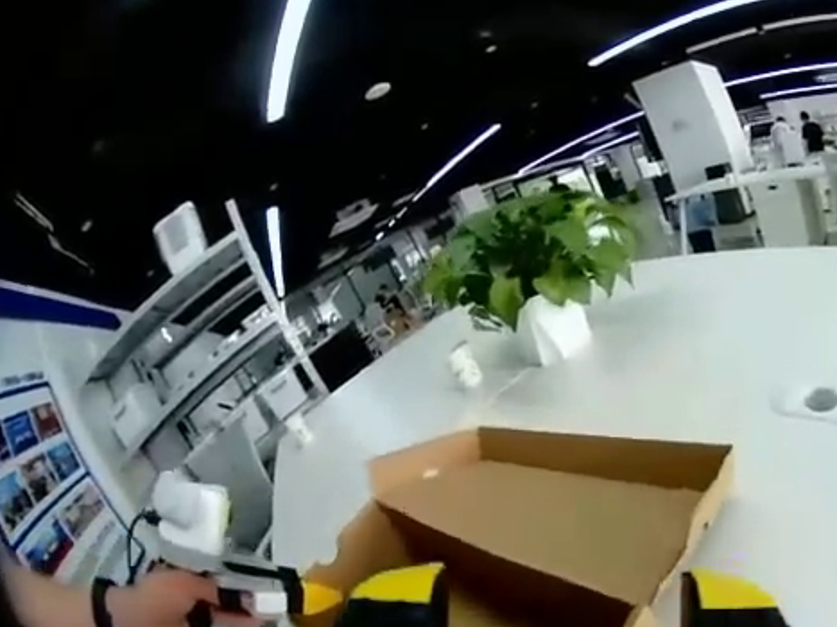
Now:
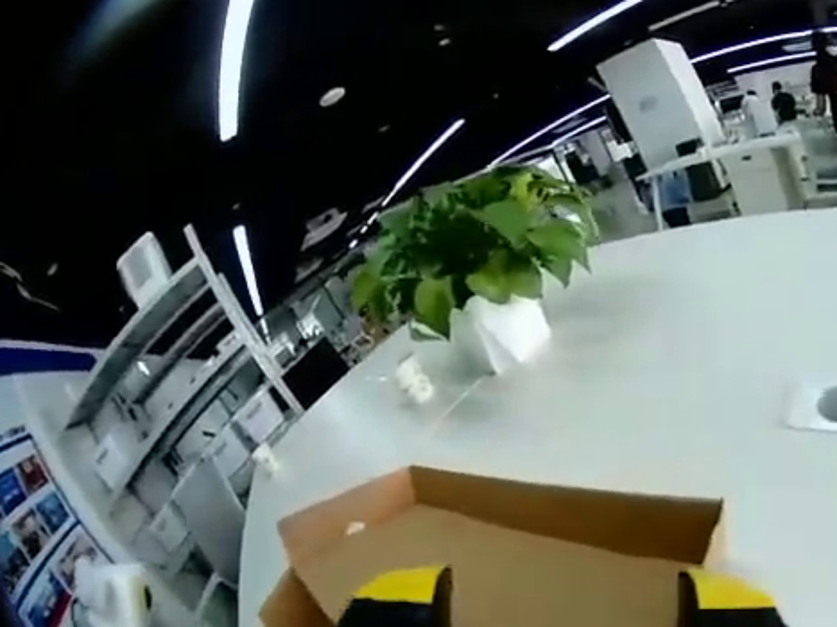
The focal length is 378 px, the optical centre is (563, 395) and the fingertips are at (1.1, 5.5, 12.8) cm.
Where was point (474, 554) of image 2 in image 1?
[527, 494]
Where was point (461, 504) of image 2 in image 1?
[519, 457]
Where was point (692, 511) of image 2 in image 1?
[705, 452]
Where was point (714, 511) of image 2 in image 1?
[723, 453]
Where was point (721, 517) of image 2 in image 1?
[728, 458]
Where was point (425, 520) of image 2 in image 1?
[488, 471]
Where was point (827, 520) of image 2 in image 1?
[806, 474]
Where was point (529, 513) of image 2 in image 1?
[574, 460]
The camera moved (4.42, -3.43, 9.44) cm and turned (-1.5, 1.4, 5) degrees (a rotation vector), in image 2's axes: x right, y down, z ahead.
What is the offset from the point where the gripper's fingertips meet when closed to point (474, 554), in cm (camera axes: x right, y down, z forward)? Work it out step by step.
Match in image 1: (527, 494)
Lens distortion: too large to triangulate
Depth ≈ 23.8 cm
Right of the camera ≈ -6.1 cm
Down from the camera ≈ 10.9 cm
Offset = (right, down, depth) - fingertips = (-6.1, 10.9, 23.8) - (1.1, 5.5, 12.8) = (-7.2, 5.4, 11.0) cm
If I closed now, would that point be between the fingertips? no
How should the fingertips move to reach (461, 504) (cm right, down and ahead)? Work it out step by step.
Match in image 1: (519, 457)
Lens distortion: too large to triangulate
Depth ≈ 30.5 cm
Right of the camera ≈ -8.7 cm
Down from the camera ≈ 9.3 cm
Offset = (right, down, depth) - fingertips = (-8.7, 9.3, 30.5) - (1.1, 5.5, 12.8) = (-9.8, 3.8, 17.7) cm
If I closed now, would that point be between the fingertips? no
